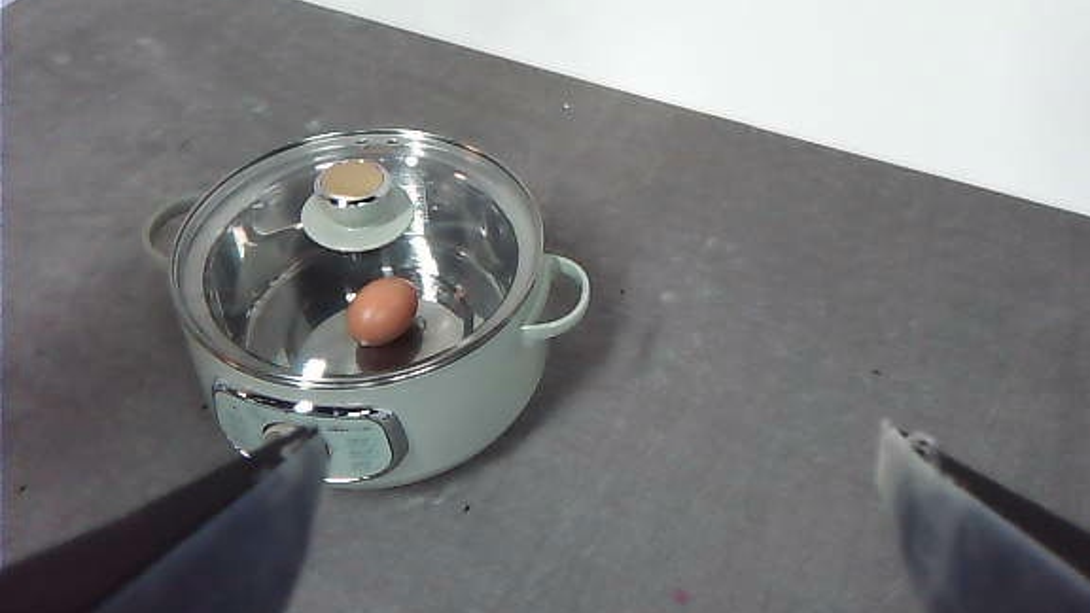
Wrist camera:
Is the brown egg narrower than a width of 3 in? Answer in JSON.
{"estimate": true}
Which vertical direction in the frame gets the lid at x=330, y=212 over to the brown egg? Answer in JSON.
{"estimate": "down"}
Which direction must the lid be moved, horizontally, to be centred in the photograph? Answer in JSON.
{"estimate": "right"}
